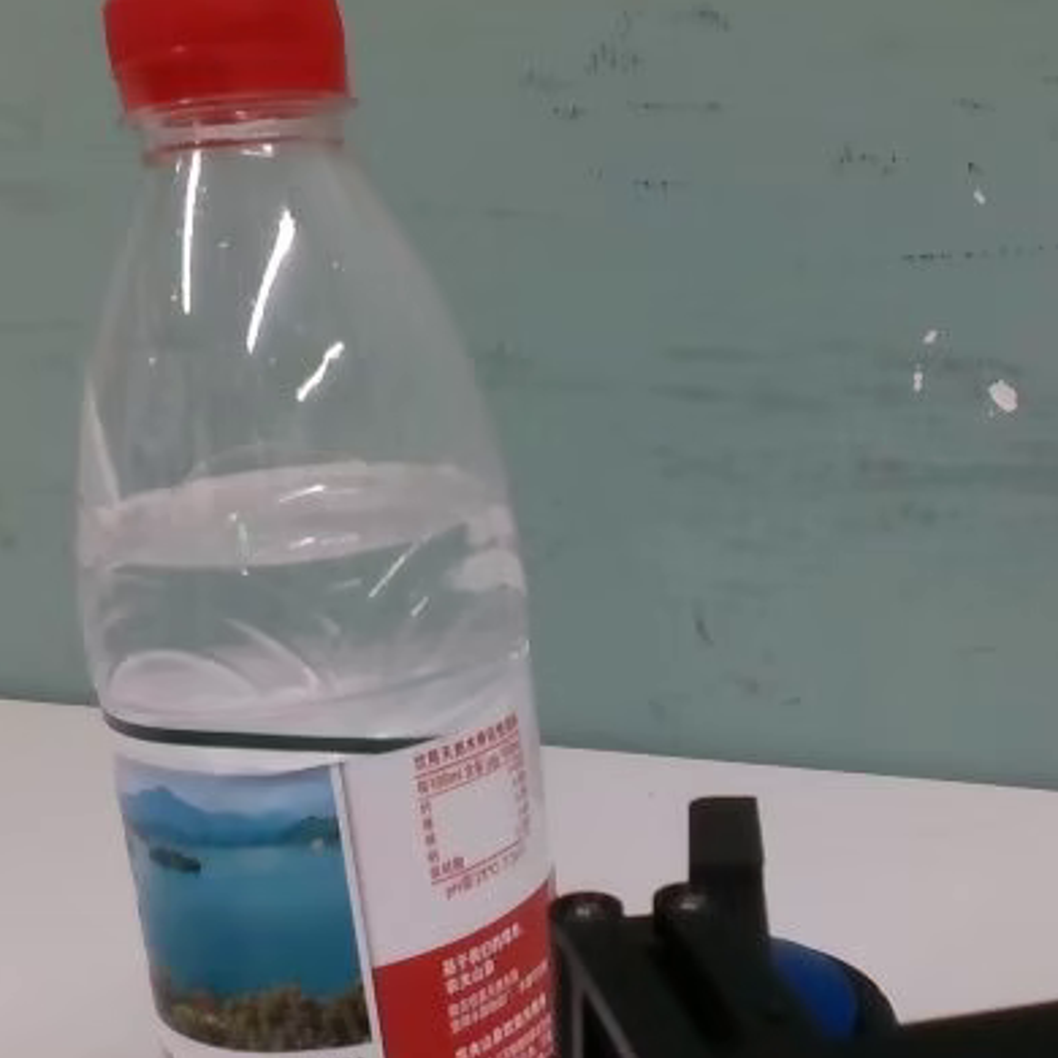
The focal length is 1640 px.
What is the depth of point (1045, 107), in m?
0.455
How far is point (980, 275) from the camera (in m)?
0.476
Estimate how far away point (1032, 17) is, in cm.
45.0
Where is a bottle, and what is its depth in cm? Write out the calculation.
Position in the image: (302, 568)
Endpoints: (85, 625), (522, 576)
Span in the image = sqrt((522 - 85)^2 + (625 - 576)^2) = 440 px
Physical span: about 6.1 cm
Depth = focal length * physical span / span in the image = 1640 * 6.1 / 440 = 22.7 cm
